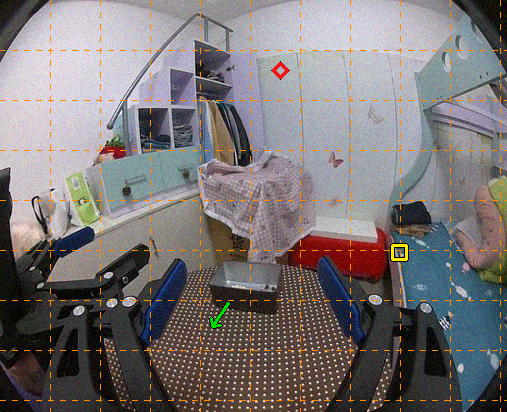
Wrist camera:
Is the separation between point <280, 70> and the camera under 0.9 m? No.
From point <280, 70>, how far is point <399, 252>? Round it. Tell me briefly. roughly 1.69 m
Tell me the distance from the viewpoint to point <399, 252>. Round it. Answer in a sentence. The depth is 0.92 m.
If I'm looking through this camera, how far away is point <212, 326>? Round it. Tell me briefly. Roughly 0.35 m from the viewpoint.
